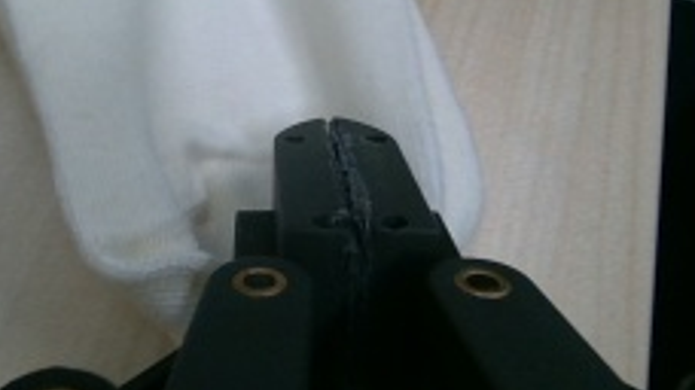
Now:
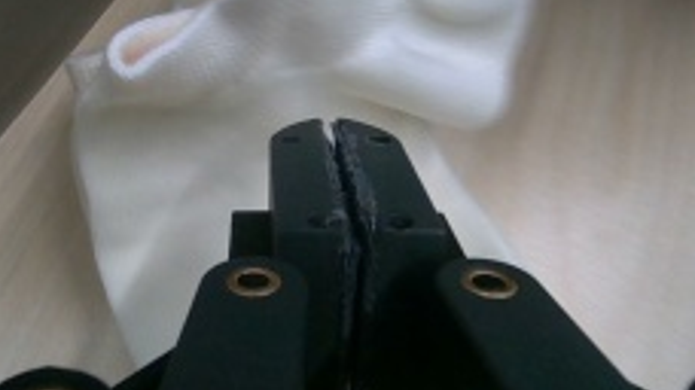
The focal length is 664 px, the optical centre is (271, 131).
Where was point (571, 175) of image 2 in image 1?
out of view
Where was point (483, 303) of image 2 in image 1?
on the gripper
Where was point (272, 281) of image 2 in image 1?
on the gripper
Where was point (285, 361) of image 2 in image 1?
on the gripper
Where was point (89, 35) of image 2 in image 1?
out of view
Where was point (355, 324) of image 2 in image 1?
on the gripper
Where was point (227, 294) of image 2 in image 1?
on the gripper
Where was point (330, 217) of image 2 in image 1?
on the gripper
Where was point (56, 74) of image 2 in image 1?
out of view
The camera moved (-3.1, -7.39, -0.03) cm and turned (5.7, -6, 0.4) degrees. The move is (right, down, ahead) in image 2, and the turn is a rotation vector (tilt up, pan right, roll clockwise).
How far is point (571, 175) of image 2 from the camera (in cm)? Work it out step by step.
Same point in image 1: out of view, so can't triangulate
Depth ≈ 17.0 cm
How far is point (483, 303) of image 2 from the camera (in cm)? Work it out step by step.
Same point in image 1: it moves with the camera, so can't triangulate
Depth ≈ 6.3 cm
